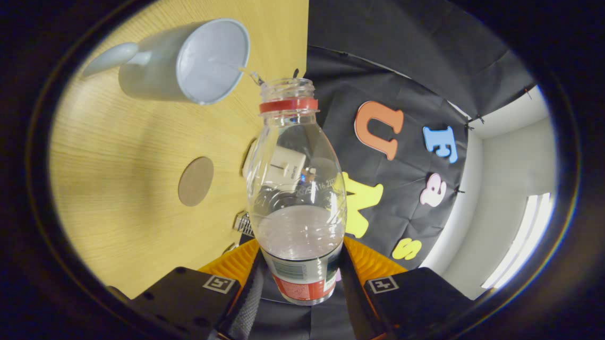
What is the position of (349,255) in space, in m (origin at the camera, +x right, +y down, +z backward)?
(0.032, 0.067, -0.103)

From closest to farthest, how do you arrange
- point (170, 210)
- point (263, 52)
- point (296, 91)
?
1. point (296, 91)
2. point (170, 210)
3. point (263, 52)

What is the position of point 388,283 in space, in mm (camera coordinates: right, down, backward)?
(42, 64, -59)

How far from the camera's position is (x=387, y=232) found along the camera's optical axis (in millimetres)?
916

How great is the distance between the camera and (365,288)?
0.063 metres

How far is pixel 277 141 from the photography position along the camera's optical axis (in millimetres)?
88

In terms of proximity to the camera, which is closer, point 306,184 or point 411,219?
point 306,184

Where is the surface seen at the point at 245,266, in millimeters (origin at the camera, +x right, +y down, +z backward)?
(-36, 70, -90)

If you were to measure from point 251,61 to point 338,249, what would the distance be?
16.18 inches

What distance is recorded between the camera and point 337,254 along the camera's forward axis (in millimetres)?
104

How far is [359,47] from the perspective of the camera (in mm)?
700

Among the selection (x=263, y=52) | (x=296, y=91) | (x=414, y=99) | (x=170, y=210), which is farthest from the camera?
(x=414, y=99)

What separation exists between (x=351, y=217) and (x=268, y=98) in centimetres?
89.9

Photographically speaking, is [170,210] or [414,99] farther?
[414,99]

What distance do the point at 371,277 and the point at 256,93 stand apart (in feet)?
1.535

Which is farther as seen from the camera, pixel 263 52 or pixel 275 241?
pixel 263 52

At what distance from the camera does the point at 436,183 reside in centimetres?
96.0

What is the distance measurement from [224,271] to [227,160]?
36.1cm

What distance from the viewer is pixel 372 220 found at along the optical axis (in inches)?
35.25

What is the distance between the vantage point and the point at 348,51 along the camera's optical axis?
0.768m

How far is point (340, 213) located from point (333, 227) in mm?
10

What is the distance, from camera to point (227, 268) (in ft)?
0.275
